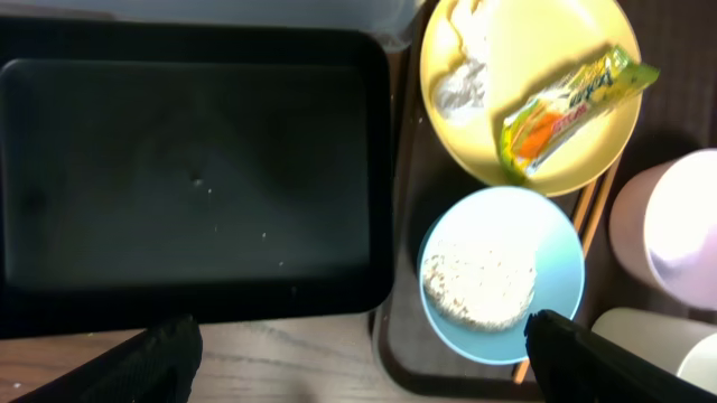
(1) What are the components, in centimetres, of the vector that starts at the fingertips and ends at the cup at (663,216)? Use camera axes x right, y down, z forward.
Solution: (26.6, -2.1, 22.0)
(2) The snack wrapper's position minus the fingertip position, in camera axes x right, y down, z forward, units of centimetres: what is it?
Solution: (20.2, -13.3, 19.4)
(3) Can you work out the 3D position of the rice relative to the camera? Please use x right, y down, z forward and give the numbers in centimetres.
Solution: (9.4, 5.8, 29.0)
